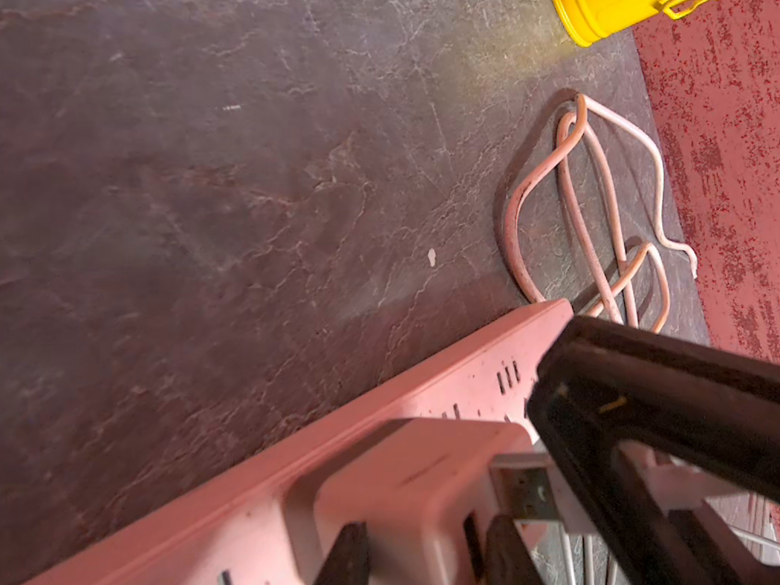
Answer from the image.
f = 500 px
If a person has spotted the stiff USB plug at column 522, row 491, is looking leftward in the picture the right advice for finding the charger adapter at column 397, row 488?
Answer: Yes
Seen from behind a backlit sign showing this photo, does the charger adapter at column 397, row 488 appear to the right or left of the stiff USB plug at column 522, row 491?
Answer: Right
Would a small pan to the left move the pink power strip at column 182, row 551 closer to the edge of the picture?
Answer: No
